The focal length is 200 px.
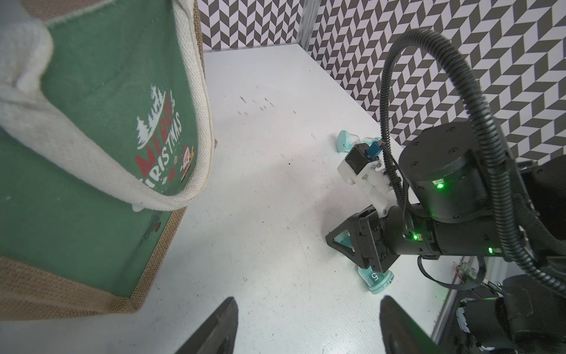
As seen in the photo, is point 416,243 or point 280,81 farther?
point 280,81

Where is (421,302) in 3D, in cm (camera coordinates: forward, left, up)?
(33.9, -21.6, -18.7)

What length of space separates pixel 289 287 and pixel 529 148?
1.874ft

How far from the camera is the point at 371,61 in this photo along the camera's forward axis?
1.932 ft

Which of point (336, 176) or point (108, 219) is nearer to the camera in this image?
point (108, 219)

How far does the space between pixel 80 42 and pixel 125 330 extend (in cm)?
26.5

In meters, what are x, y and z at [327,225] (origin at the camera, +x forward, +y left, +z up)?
(0.356, -0.060, -0.067)

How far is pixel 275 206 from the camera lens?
34.3 centimetres

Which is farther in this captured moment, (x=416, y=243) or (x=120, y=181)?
(x=416, y=243)

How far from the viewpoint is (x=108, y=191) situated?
0.114m

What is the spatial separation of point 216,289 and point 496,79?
0.645m

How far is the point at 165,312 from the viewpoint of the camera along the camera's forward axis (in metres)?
0.236

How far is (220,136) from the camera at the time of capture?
38.3 cm

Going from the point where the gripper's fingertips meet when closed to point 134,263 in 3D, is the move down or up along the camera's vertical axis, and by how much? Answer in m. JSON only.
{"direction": "down", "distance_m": 0.024}

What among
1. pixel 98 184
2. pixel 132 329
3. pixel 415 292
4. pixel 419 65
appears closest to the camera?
pixel 98 184

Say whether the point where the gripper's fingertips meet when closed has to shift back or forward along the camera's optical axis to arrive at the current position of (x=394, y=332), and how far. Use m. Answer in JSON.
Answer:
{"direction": "back", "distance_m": 0.021}

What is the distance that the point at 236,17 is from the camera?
0.505 meters

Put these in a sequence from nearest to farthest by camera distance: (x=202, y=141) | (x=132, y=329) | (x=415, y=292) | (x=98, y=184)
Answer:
(x=98, y=184) < (x=202, y=141) < (x=132, y=329) < (x=415, y=292)

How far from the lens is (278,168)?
38.6 centimetres

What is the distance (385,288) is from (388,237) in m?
0.117

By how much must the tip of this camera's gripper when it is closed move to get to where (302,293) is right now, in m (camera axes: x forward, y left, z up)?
(0.192, -0.012, -0.097)

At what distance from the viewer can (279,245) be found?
31.2 cm

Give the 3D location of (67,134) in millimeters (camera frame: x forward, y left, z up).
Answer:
(88, 101, 21)

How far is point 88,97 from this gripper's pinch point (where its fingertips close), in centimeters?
13.6

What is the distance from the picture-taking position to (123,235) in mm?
168

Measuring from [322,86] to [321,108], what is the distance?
102 mm

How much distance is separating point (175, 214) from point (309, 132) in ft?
1.049
